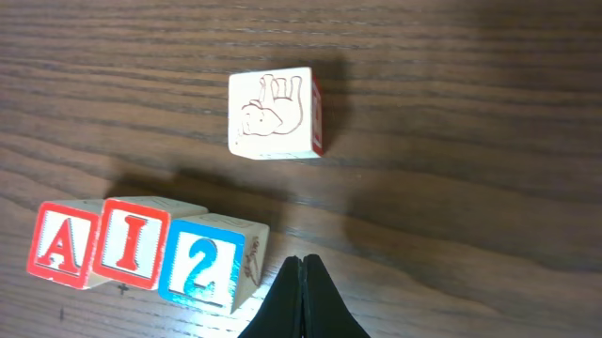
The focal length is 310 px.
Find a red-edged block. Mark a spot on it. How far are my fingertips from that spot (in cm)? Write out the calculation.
Where the fingertips would meet: pixel (297, 279), depth ≈ 9.5 cm
Red-edged block: pixel (66, 233), depth ≈ 11.8 cm
Ahead = object depth - fingertip depth = 11.8 - 9.5 = 2.3 cm
Right of the fingertips ≈ -9.1 cm
Down from the fingertips ≈ -0.9 cm
Total distance = sqrt(ahead^2 + right^2 + down^2) = sqrt(2.3^2 + (-9.1)^2 + (-0.9)^2) = 9.4 cm
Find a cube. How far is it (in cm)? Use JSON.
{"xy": [275, 98], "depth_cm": 10.7}
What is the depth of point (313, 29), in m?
0.14
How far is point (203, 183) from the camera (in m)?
0.14
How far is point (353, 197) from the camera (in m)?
0.13
